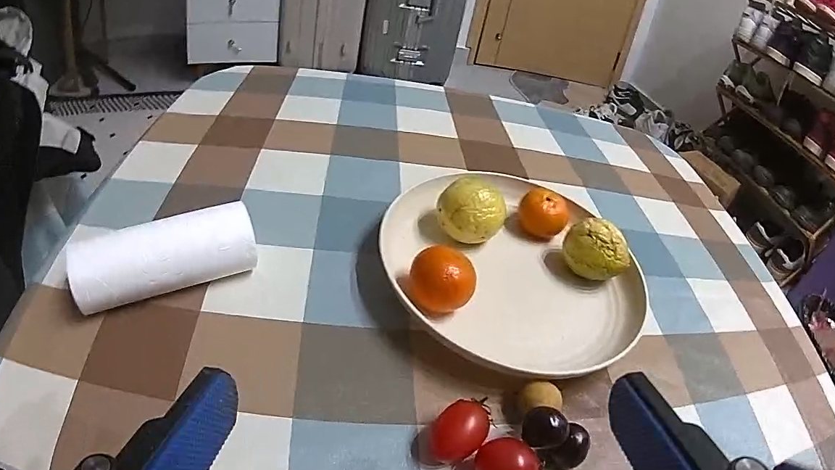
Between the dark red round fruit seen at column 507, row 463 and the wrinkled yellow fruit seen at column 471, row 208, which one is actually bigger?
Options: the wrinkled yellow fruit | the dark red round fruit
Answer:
the wrinkled yellow fruit
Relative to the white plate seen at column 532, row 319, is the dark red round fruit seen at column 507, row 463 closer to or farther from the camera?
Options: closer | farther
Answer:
closer
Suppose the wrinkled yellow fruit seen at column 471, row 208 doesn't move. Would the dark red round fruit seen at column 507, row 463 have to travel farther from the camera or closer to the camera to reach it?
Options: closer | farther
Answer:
farther
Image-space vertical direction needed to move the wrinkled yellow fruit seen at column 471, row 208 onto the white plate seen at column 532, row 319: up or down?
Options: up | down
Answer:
down
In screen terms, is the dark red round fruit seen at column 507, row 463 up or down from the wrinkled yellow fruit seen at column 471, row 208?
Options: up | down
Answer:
down
